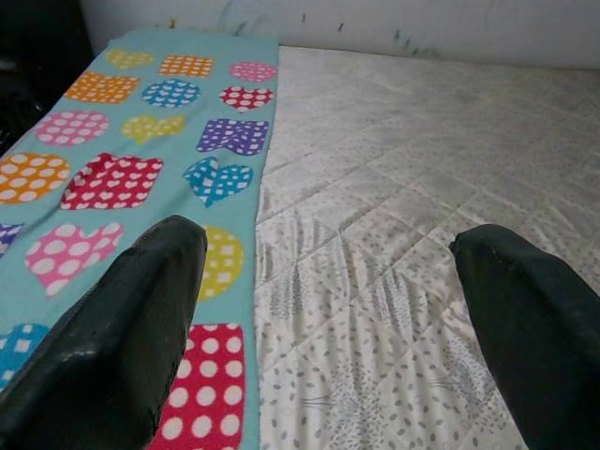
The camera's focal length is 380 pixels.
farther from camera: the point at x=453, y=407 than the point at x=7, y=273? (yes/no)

no

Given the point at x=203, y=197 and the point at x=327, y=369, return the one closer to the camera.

the point at x=327, y=369

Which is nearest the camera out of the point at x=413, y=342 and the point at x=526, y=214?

the point at x=413, y=342

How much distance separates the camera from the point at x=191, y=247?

0.090 m

